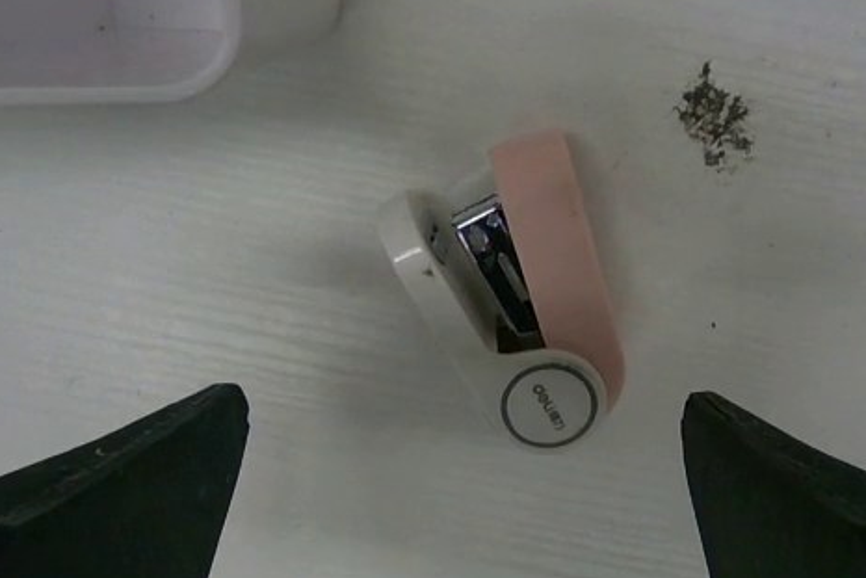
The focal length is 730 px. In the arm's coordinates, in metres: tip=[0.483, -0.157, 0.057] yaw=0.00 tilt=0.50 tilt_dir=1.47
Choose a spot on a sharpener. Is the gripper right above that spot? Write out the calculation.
Sharpener: pixel (513, 292)
Going straight down, the gripper lands at: (459, 386)
Offset right in the picture ≈ 0.012 m
Offset up in the picture ≈ 0.019 m
Picture right, in the arm's axes = (cos(yaw), sin(yaw)) = (cos(0.00), sin(0.00)) = (1.000, 0.000)
Picture up, in the arm's axes = (-sin(yaw), cos(yaw)) = (0.000, 1.000)
Move = offset right × picture right + offset up × picture up = 0.012 × (1.000, 0.000) + 0.019 × (0.000, 1.000) = (0.012, 0.019) m
Goal = tip + move = (0.483, -0.157) + (0.012, 0.019) = (0.495, -0.138) m
Distance to move = √(0.012² + 0.019²) = 0.022 m
Lined up (within 0.02 m)? 0.022 ≥ 0.02, so no
